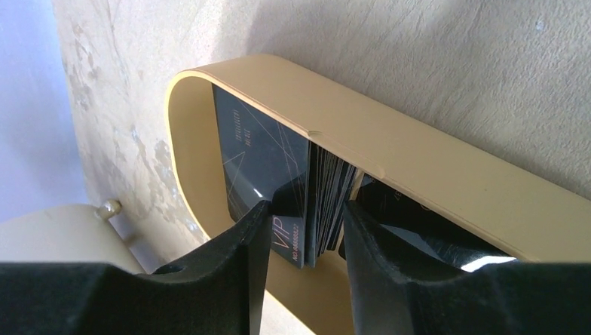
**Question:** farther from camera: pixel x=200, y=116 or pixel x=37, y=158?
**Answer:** Looking at pixel x=200, y=116 and pixel x=37, y=158, the one further back is pixel x=37, y=158.

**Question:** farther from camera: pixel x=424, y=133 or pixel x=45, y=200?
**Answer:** Looking at pixel x=424, y=133 and pixel x=45, y=200, the one further back is pixel x=45, y=200.

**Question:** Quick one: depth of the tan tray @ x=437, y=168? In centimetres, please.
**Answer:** The distance from the camera to the tan tray @ x=437, y=168 comes out to 8.7 centimetres.

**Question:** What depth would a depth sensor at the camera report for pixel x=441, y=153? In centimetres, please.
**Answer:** The z-distance from the camera to pixel x=441, y=153 is 9.3 centimetres.

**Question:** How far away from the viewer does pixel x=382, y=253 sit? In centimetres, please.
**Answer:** Pixel x=382, y=253 is at a depth of 8.5 centimetres.

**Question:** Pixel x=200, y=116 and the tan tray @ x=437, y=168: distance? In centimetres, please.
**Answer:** The real-world distance between pixel x=200, y=116 and the tan tray @ x=437, y=168 is approximately 11.1 centimetres.

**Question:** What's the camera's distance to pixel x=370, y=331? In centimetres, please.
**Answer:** Pixel x=370, y=331 lies at roughly 8.0 centimetres from the camera.

